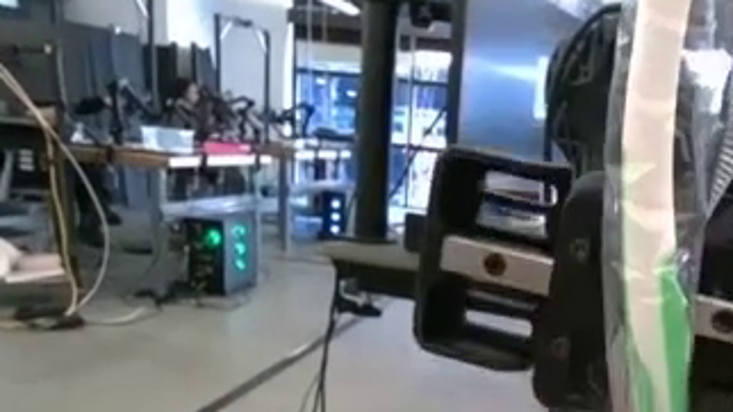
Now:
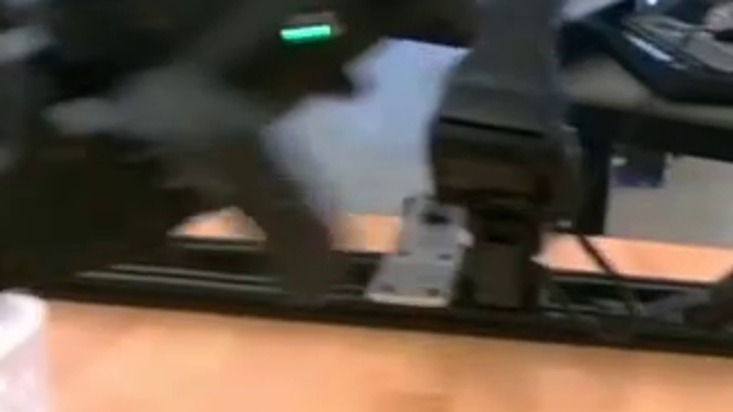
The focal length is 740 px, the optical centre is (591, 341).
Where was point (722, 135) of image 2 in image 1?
out of view
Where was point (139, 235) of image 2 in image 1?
moved
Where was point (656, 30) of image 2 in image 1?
hidden
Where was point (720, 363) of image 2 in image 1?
out of view
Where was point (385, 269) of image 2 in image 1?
out of view
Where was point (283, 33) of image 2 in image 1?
moved
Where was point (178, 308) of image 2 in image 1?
out of view
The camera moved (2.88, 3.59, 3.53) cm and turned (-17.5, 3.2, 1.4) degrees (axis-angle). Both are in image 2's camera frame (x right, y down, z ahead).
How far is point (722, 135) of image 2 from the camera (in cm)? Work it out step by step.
Match in image 1: out of view, so can't triangulate
Depth ~ 83.0 cm
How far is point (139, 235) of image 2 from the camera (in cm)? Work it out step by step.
Match in image 1: it moved, so can't triangulate
Depth ~ 20.9 cm
